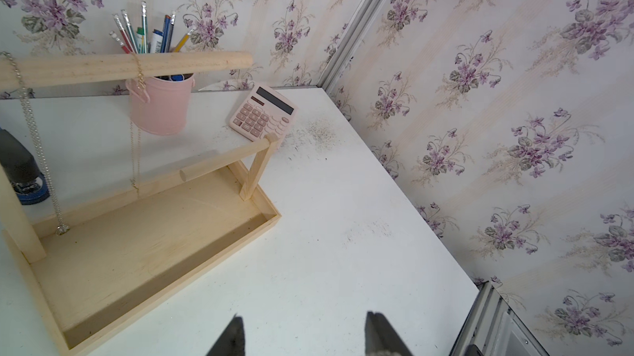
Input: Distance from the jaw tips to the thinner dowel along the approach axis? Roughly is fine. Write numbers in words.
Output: twenty-four centimetres
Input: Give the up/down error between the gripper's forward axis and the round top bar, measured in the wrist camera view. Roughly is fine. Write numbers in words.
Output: up: seven centimetres
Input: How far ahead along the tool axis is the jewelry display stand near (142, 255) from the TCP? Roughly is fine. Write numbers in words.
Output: twenty-one centimetres
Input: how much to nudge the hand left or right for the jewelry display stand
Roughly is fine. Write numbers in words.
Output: left: twenty-three centimetres
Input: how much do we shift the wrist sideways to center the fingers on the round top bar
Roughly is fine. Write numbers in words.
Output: left: sixteen centimetres
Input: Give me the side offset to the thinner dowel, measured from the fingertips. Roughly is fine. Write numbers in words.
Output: left: eleven centimetres
